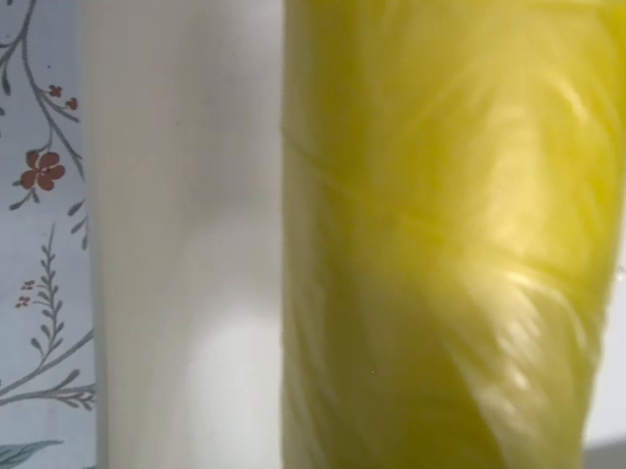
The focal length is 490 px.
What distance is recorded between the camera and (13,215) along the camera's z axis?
18.8 centimetres

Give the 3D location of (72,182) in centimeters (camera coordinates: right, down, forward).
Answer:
(-8.1, -1.8, 18.9)

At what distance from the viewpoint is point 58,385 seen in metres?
0.187

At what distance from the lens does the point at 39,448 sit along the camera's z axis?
0.610 feet

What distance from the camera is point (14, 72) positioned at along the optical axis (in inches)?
7.48

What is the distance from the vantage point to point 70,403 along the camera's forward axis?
18.7 centimetres

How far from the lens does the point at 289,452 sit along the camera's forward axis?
0.217 ft

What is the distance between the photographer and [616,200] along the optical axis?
0.052 metres

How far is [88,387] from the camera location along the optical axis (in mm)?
188

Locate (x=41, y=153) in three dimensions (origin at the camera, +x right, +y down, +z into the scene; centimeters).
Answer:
(-9.1, -2.7, 18.9)

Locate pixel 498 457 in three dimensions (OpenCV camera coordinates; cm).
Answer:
(2.1, 2.3, 5.3)

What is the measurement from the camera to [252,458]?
0.182 m
